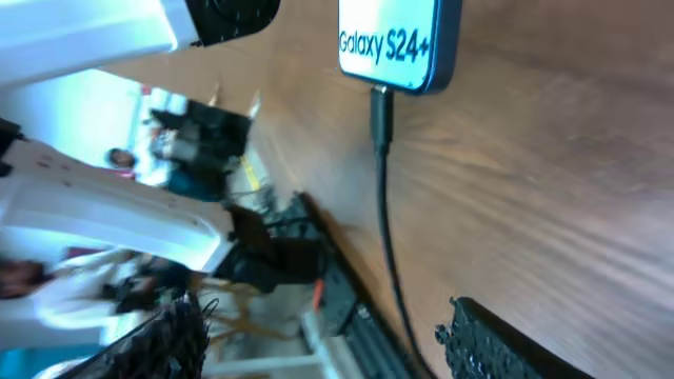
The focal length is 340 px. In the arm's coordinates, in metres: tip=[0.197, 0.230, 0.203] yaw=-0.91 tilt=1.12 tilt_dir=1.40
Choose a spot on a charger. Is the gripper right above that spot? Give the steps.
Charger: pixel (381, 116)
Spot straight below the gripper: (613, 304)
Offset right in the picture ≈ -0.003 m
Offset up in the picture ≈ 0.071 m
Picture right, in the arm's axes = (cos(yaw), sin(yaw)) = (cos(-0.91), sin(-0.91)) = (0.614, -0.790)
Picture up, in the arm's axes = (-sin(yaw), cos(yaw)) = (0.790, 0.614)
Move = offset right × picture right + offset up × picture up = -0.003 × (0.614, -0.790) + 0.071 × (0.790, 0.614) = (0.054, 0.046) m
Goal = tip + move = (0.197, 0.230) + (0.054, 0.046) = (0.251, 0.276) m
Length of the move = √(0.054² + 0.046²) = 0.071 m
Lined up (within 0.02 m)? 0.071 ≥ 0.02, so no
